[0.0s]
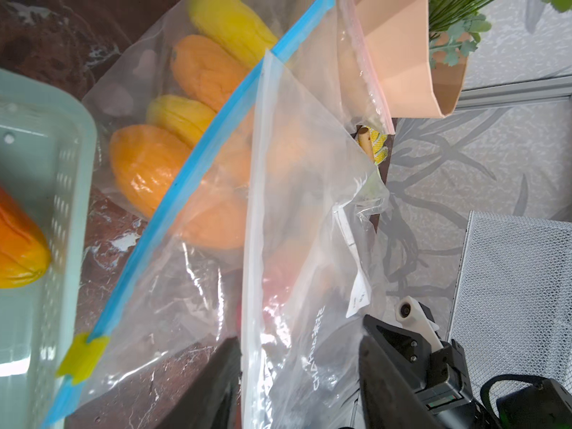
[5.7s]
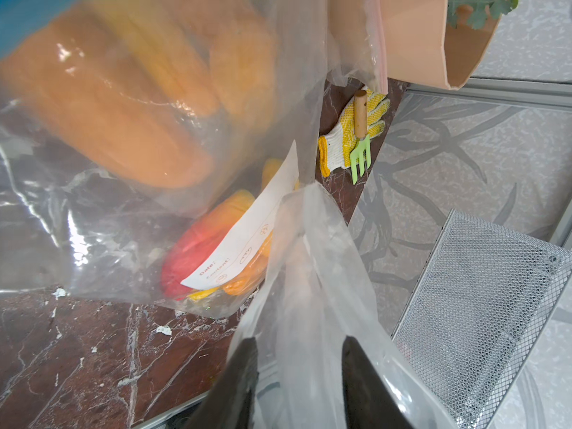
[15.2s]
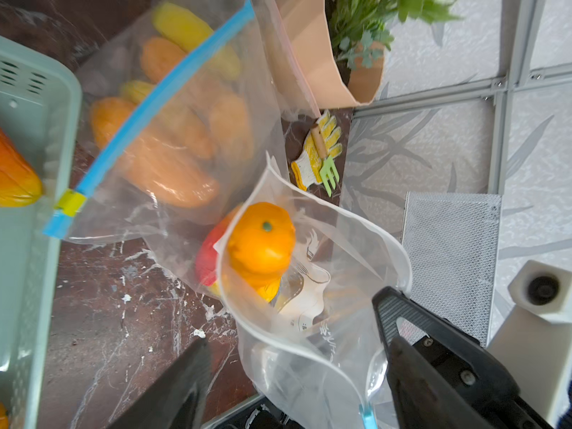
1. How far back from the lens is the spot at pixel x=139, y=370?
33.7 cm
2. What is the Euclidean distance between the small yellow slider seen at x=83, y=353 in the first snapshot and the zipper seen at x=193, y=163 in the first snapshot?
7.9 cm
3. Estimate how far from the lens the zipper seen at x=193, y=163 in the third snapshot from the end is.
11.7 cm
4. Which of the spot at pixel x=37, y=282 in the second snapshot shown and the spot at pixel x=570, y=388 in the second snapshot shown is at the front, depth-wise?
the spot at pixel x=37, y=282 in the second snapshot shown
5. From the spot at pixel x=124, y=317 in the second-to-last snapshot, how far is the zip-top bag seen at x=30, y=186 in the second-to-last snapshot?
15.9 cm
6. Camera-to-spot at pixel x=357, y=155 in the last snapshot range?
78.3 cm
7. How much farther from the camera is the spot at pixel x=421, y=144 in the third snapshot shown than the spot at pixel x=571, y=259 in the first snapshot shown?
24.4 cm
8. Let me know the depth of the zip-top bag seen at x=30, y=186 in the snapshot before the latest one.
19.2 cm
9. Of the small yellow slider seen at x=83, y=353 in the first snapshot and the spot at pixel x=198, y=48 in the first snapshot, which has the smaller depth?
the small yellow slider seen at x=83, y=353 in the first snapshot
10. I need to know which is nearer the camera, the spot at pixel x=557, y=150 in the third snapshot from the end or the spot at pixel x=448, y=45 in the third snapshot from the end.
the spot at pixel x=448, y=45 in the third snapshot from the end
